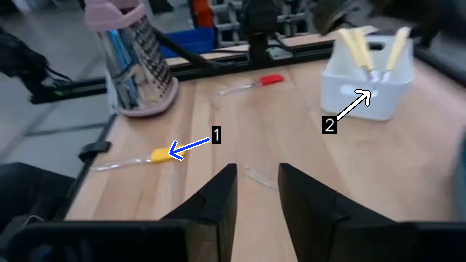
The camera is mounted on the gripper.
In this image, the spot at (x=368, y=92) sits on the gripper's right.
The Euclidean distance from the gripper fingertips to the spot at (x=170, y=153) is 340 mm.
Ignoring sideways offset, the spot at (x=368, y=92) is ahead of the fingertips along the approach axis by 293 mm.
